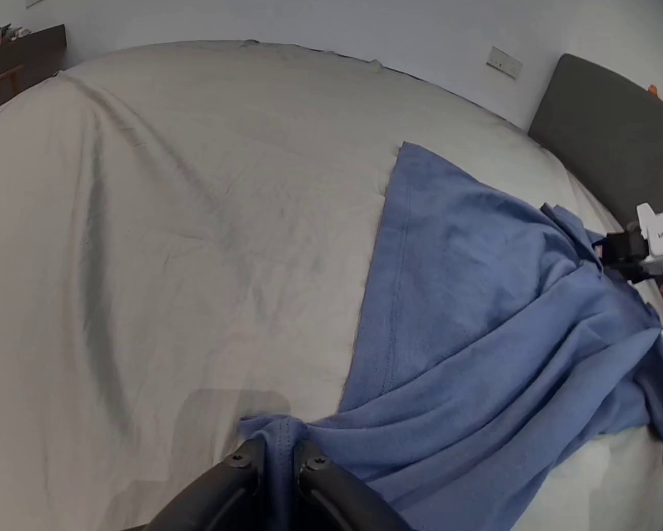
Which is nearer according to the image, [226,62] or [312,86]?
[312,86]

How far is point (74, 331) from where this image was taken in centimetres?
10.3

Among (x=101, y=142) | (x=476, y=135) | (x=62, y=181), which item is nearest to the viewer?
(x=62, y=181)

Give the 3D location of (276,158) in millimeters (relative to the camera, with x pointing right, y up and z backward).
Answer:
(-45, 94, -244)

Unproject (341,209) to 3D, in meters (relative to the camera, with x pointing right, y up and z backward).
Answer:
(0.008, 0.041, -0.211)

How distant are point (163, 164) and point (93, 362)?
0.174 metres

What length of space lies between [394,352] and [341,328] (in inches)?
1.16

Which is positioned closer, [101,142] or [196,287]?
[196,287]

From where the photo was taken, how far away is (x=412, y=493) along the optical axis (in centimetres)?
10.3

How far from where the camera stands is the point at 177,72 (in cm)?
46.1

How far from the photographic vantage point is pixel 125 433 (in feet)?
0.273

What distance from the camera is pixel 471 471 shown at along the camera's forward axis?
0.113 metres

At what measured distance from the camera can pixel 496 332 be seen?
16.8cm

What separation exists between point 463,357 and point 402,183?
0.537 ft

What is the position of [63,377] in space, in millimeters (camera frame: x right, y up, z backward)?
(-123, -47, -88)

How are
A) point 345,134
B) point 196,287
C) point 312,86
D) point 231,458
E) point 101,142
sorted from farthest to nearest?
point 312,86, point 345,134, point 101,142, point 196,287, point 231,458

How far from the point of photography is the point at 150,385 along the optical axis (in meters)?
0.099

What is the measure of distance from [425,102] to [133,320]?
75.2 centimetres

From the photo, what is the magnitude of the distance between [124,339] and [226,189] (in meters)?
0.128

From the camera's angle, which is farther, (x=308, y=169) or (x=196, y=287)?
(x=308, y=169)

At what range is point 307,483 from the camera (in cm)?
6.6

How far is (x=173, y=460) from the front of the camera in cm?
8.3

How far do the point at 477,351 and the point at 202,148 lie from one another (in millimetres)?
267
